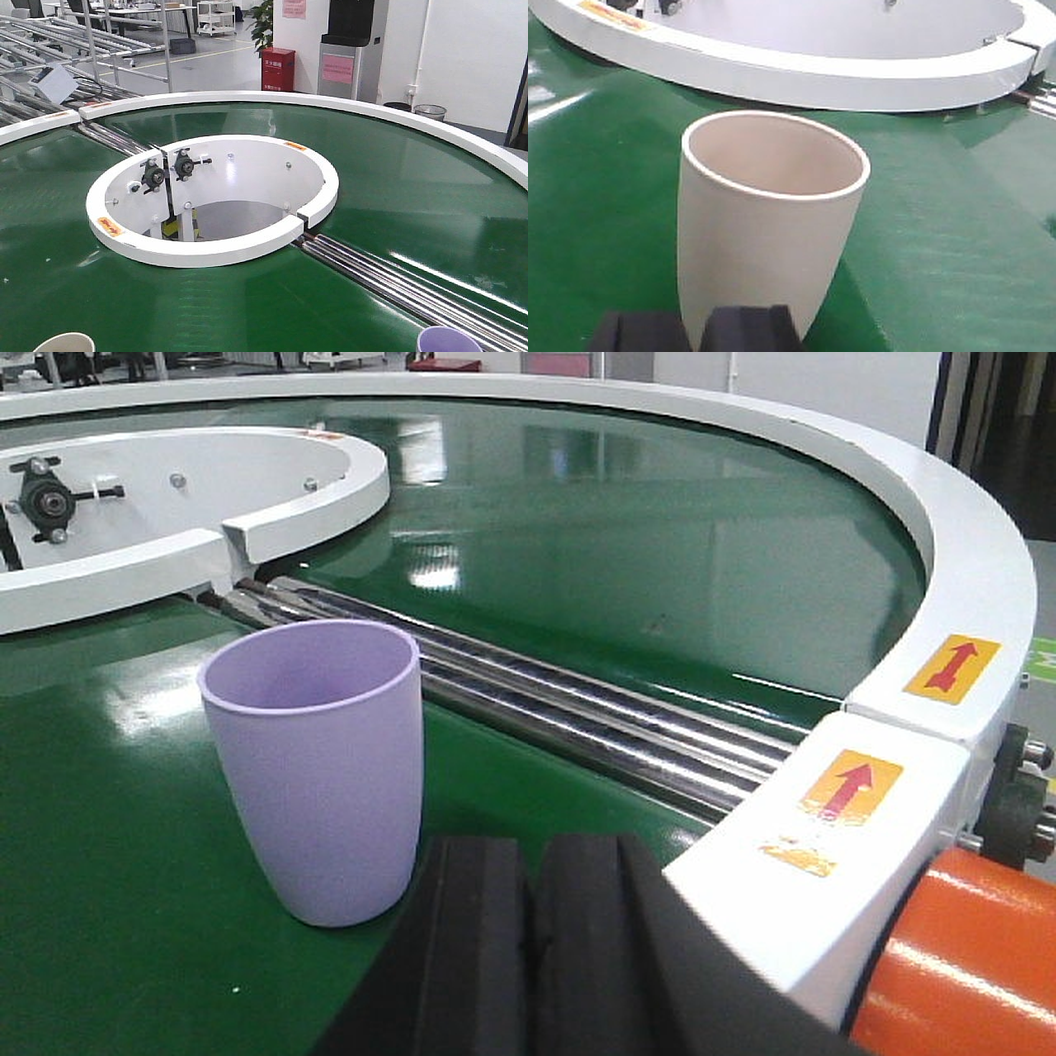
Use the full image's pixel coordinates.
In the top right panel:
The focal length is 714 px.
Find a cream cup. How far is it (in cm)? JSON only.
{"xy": [771, 220], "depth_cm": 26.3}
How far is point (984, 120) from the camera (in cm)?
62.6
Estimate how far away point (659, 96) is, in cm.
58.3
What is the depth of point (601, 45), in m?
0.623
